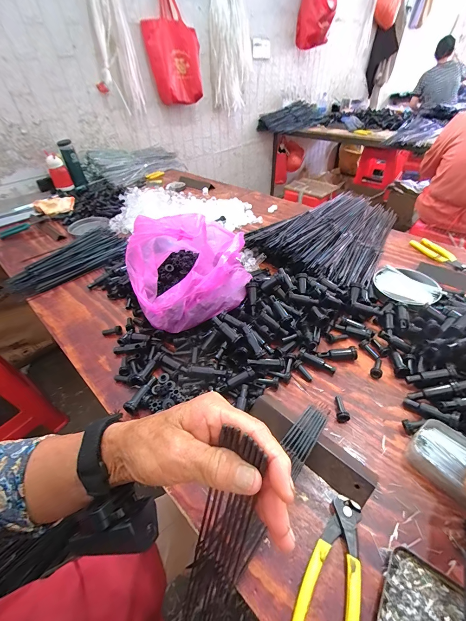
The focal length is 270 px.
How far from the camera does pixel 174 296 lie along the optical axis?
0.485m

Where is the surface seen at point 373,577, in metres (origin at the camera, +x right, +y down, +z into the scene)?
(0.146, 0.277, 0.282)

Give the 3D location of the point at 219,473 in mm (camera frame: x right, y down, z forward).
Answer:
(-9, 109, 182)

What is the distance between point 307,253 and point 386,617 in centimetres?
59.5

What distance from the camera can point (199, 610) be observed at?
0.748 metres

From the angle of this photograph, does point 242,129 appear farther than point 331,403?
Yes

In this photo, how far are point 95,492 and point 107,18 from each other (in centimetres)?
211.6

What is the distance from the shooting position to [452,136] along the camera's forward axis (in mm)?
1150

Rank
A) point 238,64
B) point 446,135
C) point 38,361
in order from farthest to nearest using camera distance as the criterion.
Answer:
point 238,64, point 38,361, point 446,135

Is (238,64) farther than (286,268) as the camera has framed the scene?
Yes

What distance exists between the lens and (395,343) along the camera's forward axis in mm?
487

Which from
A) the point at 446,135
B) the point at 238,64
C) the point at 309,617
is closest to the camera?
the point at 309,617

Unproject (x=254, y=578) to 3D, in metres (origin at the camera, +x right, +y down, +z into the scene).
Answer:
(0.022, 0.283, 0.286)

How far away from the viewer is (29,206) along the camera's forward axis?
3.323ft

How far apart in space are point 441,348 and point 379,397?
137mm

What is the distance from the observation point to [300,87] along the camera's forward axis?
89.02 inches

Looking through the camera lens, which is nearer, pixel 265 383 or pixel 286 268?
pixel 265 383

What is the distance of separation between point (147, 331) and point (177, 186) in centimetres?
91.5

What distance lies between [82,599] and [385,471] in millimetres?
467

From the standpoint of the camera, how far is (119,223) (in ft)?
3.077

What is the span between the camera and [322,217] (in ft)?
2.681

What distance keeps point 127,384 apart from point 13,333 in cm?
117.6

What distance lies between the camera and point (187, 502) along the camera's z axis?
1.117 feet
